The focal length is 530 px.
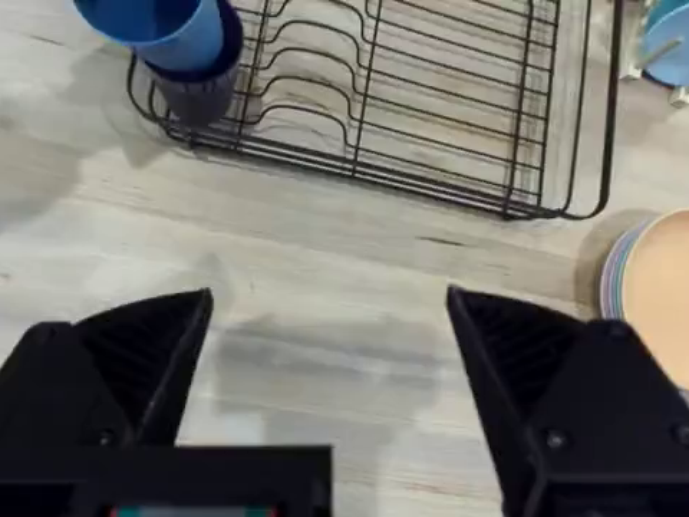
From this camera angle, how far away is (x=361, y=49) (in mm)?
525

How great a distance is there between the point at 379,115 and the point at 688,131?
1.200ft

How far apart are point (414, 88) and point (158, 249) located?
0.970 ft

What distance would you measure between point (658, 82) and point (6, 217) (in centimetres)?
68.5

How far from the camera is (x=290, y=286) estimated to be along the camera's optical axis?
479 millimetres

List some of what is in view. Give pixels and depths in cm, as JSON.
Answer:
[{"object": "rack", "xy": [432, 101], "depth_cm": 53.5}]

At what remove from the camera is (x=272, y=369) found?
18.37 inches

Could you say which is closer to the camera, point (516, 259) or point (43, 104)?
point (43, 104)

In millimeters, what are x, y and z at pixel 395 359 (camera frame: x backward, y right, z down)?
(-494, 47, 95)

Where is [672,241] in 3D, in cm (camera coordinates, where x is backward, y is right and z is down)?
(-54.7, 33.3, -1.7)

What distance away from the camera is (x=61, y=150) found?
0.45 meters

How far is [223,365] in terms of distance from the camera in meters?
0.46

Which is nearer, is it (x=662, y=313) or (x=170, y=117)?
(x=170, y=117)

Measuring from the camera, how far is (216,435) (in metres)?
0.45

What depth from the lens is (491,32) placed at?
562 millimetres

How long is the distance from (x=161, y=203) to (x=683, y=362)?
52.8 centimetres

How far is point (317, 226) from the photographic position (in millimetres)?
492

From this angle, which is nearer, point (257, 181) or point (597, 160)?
point (257, 181)
